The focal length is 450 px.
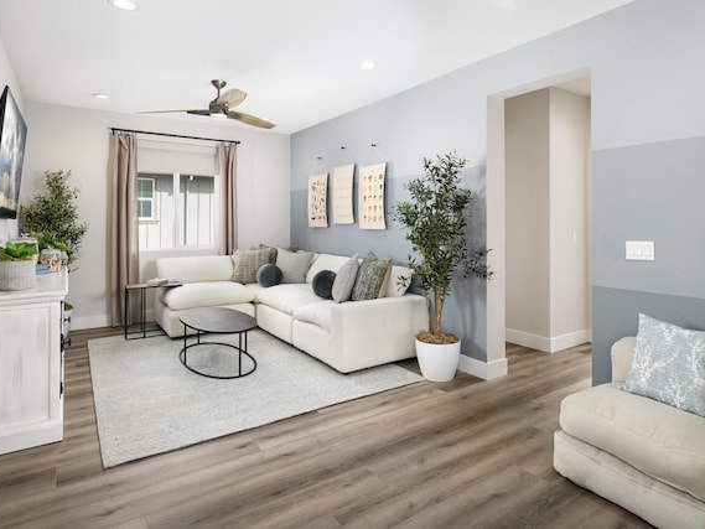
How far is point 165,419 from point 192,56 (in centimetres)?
282

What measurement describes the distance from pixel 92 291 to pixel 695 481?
5.93 metres

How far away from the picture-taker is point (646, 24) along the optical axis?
267 cm

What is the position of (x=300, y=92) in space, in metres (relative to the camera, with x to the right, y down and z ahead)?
(-0.54, -1.78, 4.67)

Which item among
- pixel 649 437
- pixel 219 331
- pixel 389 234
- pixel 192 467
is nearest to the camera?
pixel 649 437

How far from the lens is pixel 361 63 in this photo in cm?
385

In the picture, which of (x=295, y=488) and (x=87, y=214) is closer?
(x=295, y=488)

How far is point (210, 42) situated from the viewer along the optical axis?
3432 mm

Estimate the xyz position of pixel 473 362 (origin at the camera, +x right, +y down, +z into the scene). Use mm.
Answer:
(1060, 853, 3918)

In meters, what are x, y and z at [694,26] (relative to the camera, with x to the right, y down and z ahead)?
(1.89, -1.31, 2.46)

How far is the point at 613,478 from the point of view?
6.83ft

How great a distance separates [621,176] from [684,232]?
0.50 m

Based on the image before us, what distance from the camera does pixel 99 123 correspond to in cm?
549

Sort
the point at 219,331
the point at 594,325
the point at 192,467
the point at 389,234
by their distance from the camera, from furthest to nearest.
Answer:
the point at 389,234, the point at 219,331, the point at 594,325, the point at 192,467

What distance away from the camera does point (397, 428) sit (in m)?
2.90

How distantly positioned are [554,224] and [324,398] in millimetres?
2977

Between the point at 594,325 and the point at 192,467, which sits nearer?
the point at 192,467

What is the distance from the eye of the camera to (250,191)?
659 cm

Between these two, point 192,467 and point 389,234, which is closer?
point 192,467

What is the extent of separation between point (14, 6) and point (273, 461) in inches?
128

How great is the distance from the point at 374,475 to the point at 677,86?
2.73 metres

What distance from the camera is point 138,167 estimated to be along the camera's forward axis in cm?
584

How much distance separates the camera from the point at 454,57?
3.68 metres
